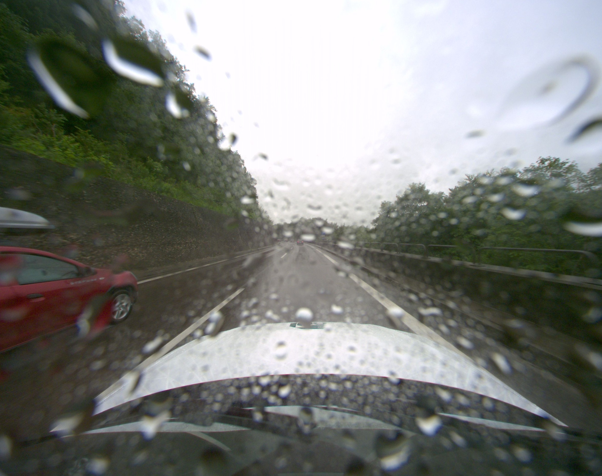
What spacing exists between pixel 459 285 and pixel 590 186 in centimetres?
1652

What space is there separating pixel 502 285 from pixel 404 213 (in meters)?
34.8

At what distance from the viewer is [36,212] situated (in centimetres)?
678

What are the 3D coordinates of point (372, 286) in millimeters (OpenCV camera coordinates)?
(2103, 1539, 7024)

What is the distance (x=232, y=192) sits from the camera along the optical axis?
6053 cm

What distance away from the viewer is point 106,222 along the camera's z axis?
30.0 ft

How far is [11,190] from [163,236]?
6357 mm

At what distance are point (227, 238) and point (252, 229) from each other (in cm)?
1433

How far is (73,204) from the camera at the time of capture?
8.00 metres

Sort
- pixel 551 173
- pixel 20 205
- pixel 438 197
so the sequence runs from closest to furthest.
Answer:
pixel 20 205, pixel 551 173, pixel 438 197

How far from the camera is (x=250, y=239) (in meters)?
32.7

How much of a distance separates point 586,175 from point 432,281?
1591 cm

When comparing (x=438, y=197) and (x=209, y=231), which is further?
(x=438, y=197)

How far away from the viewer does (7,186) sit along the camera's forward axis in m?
6.22

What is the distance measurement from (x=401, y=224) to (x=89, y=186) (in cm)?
2941

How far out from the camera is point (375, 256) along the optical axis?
444 inches

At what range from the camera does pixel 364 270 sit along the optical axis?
10223 mm

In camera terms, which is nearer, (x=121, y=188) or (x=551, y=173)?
(x=121, y=188)

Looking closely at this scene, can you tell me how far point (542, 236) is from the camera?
1470cm

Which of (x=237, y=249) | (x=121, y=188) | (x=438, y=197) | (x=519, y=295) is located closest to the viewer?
(x=519, y=295)

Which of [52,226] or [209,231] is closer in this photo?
[52,226]

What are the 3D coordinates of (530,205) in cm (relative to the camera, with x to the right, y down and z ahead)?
(1648, -226, 1648)

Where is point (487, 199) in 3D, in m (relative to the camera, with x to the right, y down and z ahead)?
(13.79, -2.75, 17.05)
